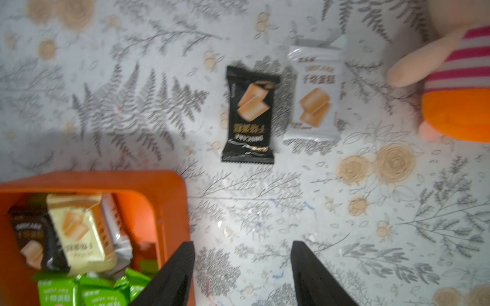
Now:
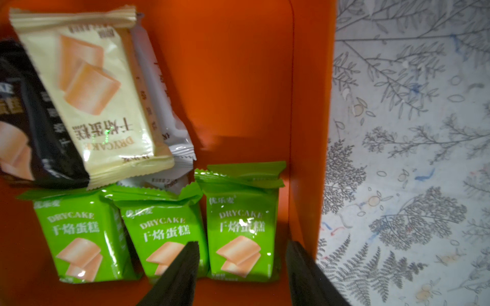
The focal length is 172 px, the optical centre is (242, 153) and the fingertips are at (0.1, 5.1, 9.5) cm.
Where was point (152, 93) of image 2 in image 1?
[109, 226]
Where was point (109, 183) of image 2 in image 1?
[79, 273]
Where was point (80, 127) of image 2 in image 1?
[68, 246]
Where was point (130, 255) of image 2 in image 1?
out of view
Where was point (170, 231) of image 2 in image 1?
[109, 304]
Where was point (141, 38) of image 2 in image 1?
[107, 199]
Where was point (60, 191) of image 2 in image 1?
[53, 274]
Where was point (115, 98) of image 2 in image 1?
[86, 234]
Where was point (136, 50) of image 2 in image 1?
[101, 209]
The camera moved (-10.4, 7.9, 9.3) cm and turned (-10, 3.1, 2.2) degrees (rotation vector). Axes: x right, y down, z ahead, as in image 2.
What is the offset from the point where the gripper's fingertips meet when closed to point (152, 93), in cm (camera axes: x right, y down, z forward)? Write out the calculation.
Same point in image 1: (109, 226)
Lens distortion: small, but non-square pixels can throw off triangulation
Estimated depth ≈ 9.8 cm
Right of the camera ≈ -5.1 cm
Down from the camera ≈ -3.2 cm
Offset = (right, down, depth) - fingertips = (-5.1, -3.2, 9.8) - (0.1, 5.1, 9.5) = (-5.2, -8.3, 0.3) cm
Is that point where the fingertips would close? no
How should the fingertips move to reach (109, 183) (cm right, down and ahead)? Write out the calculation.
Same point in image 1: (79, 273)
Lens distortion: small, but non-square pixels can throw off triangulation
Estimated depth ≈ 10.2 cm
Right of the camera = (x - centre x) × depth / focal length = (109 - 242) × 10.2 / 172 = -7.9 cm
Down from the camera = (y - centre y) × depth / focal length = (183 - 153) × 10.2 / 172 = 1.8 cm
Offset = (right, down, depth) - fingertips = (-7.9, 1.8, 10.2) - (0.1, 5.1, 9.5) = (-8.0, -3.3, 0.7) cm
Is that point where the fingertips would close? no
